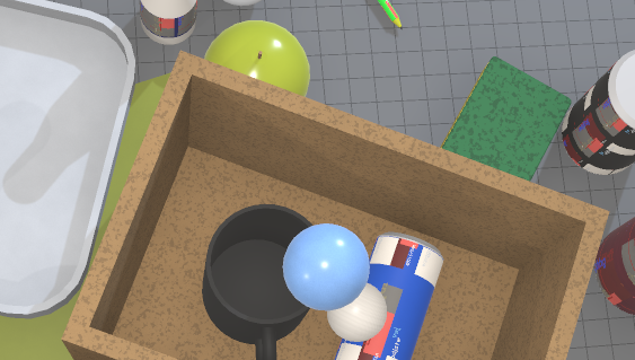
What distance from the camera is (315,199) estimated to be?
3.243 ft

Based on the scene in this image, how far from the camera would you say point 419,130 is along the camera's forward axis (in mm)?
1016

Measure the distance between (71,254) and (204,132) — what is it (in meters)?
0.14

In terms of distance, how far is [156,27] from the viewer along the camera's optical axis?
3.214 feet

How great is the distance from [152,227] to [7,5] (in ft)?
0.70

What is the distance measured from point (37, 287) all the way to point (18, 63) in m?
0.17

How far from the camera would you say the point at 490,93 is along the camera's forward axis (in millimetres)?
994

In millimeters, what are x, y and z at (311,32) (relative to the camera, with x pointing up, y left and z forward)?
(119, 4, 1027)

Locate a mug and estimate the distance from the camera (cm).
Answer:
[254, 281], 95.9 cm

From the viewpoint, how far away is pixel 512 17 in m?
1.05

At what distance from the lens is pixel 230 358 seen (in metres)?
0.95

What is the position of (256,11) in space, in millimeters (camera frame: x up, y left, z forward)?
(135, 49, 1026)

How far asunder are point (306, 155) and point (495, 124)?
0.558 feet

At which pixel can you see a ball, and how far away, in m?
(326,266), 0.806 m

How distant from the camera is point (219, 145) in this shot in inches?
37.62

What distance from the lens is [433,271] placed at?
0.94 meters
